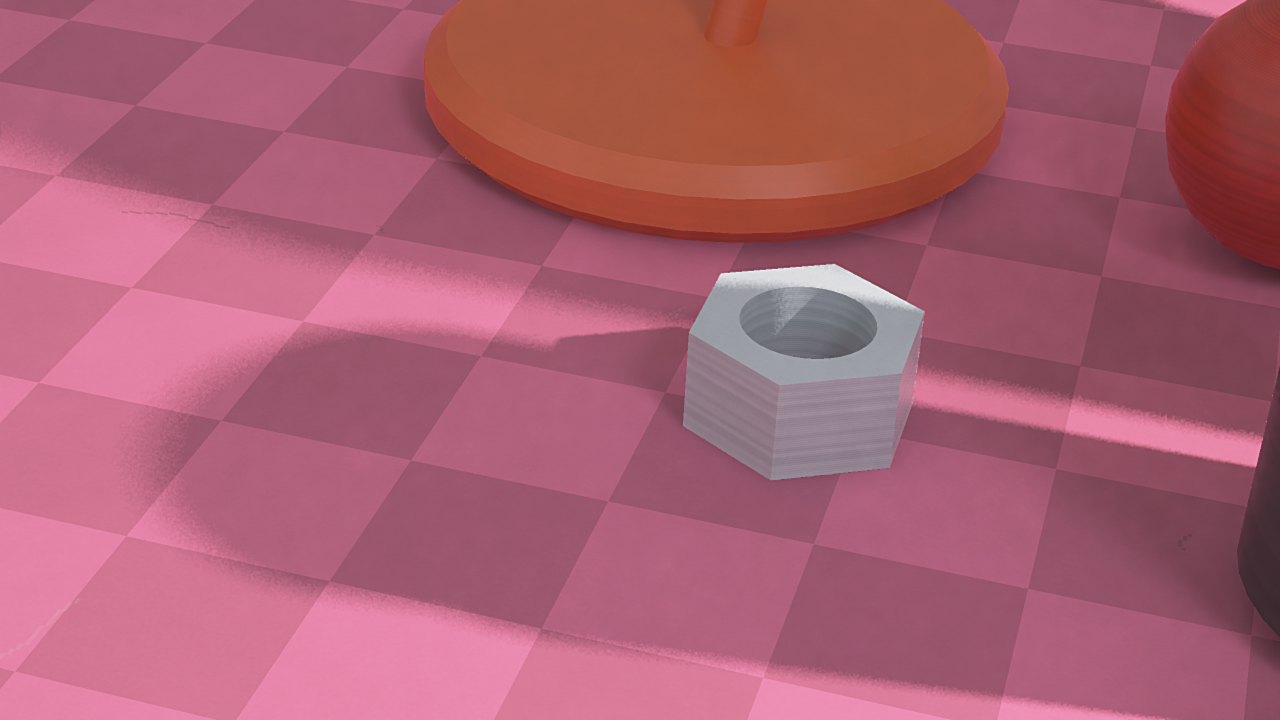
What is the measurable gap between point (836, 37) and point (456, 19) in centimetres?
8.7

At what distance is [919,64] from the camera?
50.1 cm

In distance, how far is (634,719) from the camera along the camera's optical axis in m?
0.339

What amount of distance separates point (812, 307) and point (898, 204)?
0.208 ft

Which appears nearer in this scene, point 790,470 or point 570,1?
point 790,470

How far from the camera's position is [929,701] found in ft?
1.133

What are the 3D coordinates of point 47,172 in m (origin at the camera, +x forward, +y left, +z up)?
(0.478, 0.127, 0.040)

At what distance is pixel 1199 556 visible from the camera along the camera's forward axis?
380 millimetres

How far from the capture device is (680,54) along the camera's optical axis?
0.500m

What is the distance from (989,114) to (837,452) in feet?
0.412

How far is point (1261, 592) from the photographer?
0.356 metres

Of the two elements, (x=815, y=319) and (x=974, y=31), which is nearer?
(x=815, y=319)

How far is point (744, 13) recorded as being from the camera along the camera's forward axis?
503mm

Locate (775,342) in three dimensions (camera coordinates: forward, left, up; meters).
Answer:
(0.416, -0.025, 0.003)

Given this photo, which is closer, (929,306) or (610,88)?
(929,306)

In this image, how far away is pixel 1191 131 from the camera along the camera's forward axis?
1.467 feet
